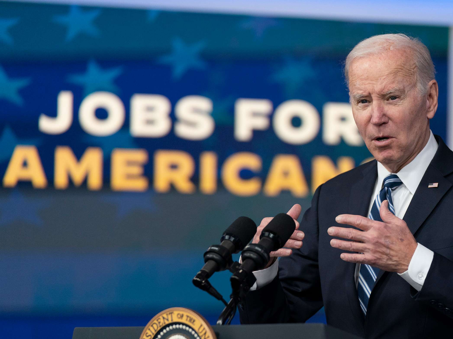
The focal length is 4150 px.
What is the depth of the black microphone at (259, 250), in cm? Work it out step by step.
Edges: (292, 218), (233, 294)
Real size across the view ~ 19.1 cm
Apparent size = sqrt((292 - 233)**2 + (294 - 218)**2) = 96 px
Depth = focal length * real size / apparent size = 4150 * 19.1 / 96 = 825.7 cm
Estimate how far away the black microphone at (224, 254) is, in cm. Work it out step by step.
Edges: (249, 218), (195, 286)
Real size across the view ~ 17.4 cm
Apparent size = sqrt((249 - 195)**2 + (286 - 218)**2) = 87 px
Depth = focal length * real size / apparent size = 4150 * 17.4 / 87 = 830.0 cm
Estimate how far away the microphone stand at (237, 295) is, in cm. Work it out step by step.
Edges: (235, 261), (219, 325)
Real size across the view ~ 13.0 cm
Apparent size = sqrt((235 - 219)**2 + (325 - 261)**2) = 66 px
Depth = focal length * real size / apparent size = 4150 * 13.0 / 66 = 817.4 cm
